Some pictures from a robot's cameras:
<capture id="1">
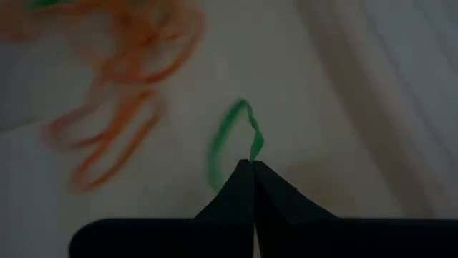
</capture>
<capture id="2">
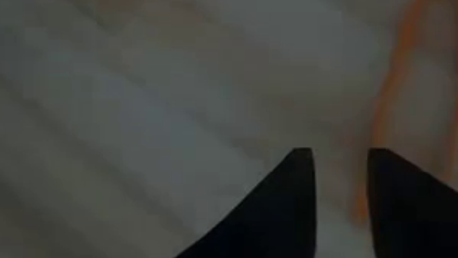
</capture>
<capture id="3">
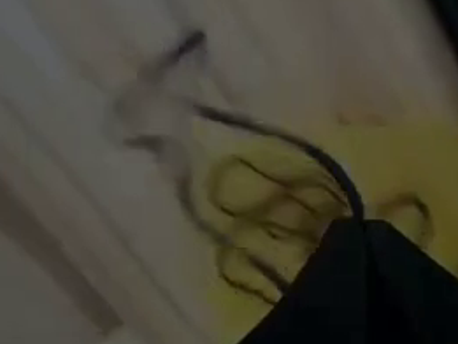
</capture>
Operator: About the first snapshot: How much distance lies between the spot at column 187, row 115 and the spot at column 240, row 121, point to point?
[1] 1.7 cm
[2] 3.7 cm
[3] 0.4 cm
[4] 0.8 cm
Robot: [2] 3.7 cm
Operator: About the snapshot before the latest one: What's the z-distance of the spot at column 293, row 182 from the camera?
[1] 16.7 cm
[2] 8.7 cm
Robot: [2] 8.7 cm
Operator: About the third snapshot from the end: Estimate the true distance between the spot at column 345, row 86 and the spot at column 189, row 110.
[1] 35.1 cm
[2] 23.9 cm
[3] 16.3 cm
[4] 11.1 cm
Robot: [4] 11.1 cm
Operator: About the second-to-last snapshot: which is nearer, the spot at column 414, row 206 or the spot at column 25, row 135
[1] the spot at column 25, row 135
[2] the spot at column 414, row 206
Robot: [2] the spot at column 414, row 206
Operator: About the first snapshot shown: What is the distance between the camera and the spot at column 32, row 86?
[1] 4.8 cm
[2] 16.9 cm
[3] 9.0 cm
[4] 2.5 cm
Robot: [2] 16.9 cm
